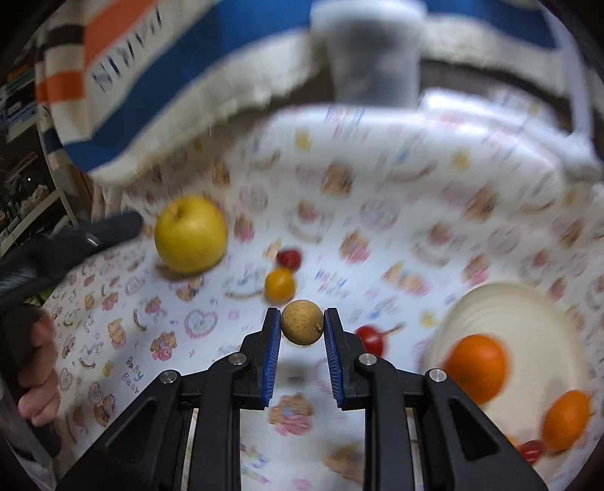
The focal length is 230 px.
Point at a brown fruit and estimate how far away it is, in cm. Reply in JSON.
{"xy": [302, 326], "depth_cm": 11.5}
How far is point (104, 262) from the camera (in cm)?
31.2
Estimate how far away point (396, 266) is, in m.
0.216
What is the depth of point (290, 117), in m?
0.177
